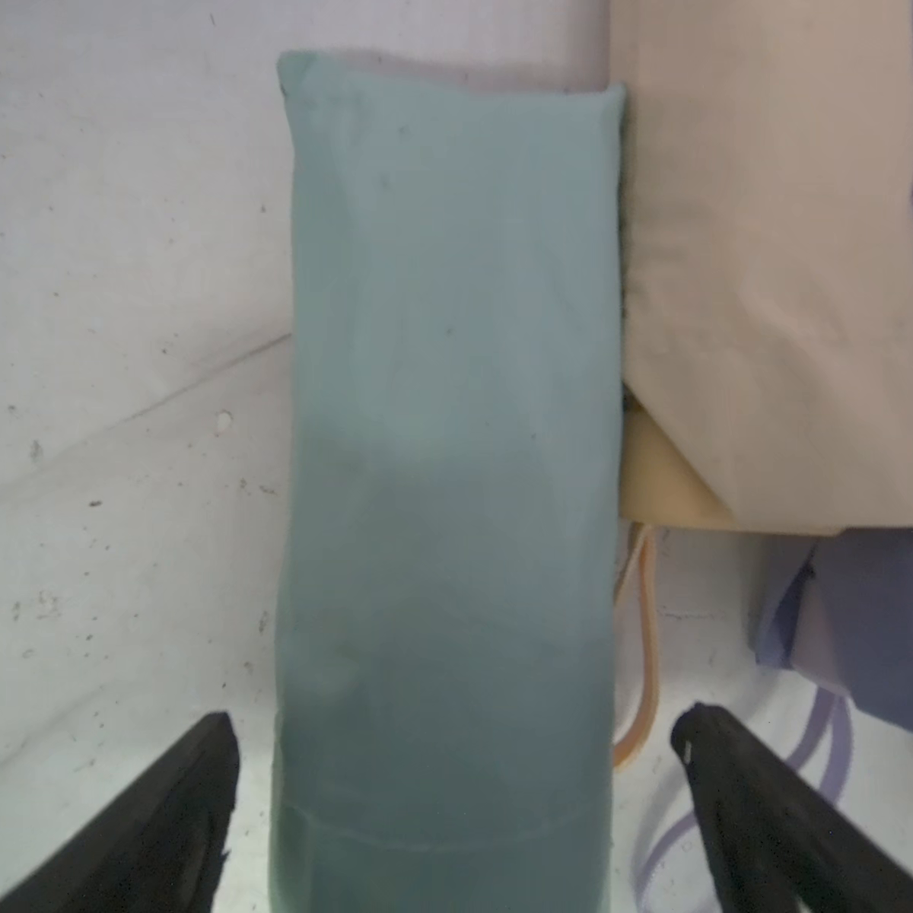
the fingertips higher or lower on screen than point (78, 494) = lower
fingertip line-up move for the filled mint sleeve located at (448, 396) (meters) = 0.00 to the left, 0.05 up
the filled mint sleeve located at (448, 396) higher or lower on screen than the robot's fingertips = higher
